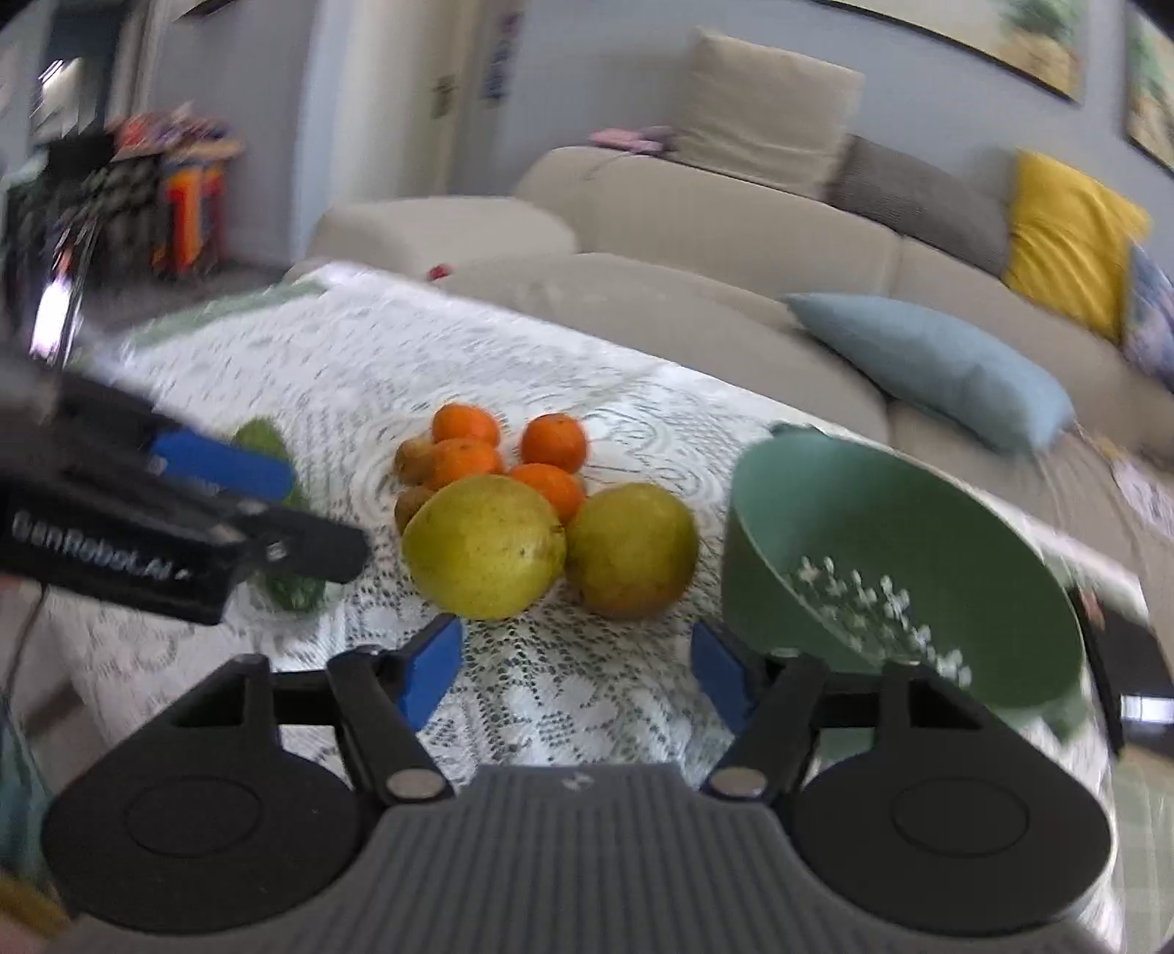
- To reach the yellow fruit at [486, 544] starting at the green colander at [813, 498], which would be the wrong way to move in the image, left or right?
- right
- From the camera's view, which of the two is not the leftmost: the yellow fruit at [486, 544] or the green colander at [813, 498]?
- the green colander
